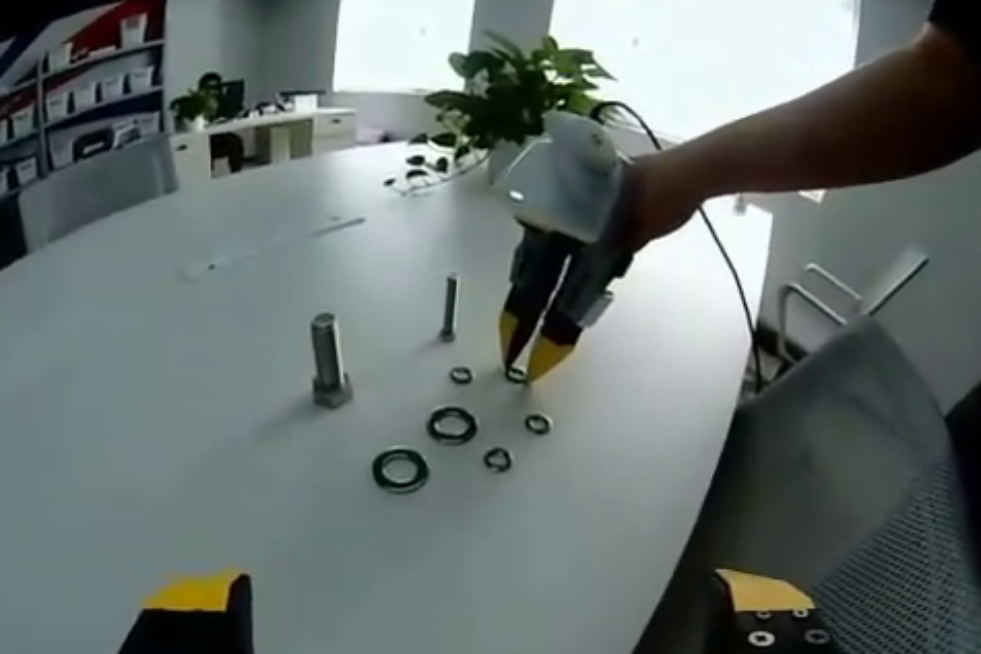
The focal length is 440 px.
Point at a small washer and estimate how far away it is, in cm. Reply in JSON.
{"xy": [393, 454], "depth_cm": 27.8}
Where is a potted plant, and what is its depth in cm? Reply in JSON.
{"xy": [494, 114], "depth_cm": 73.7}
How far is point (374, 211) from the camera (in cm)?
66.9
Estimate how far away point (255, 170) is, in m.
0.96
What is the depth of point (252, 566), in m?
0.20
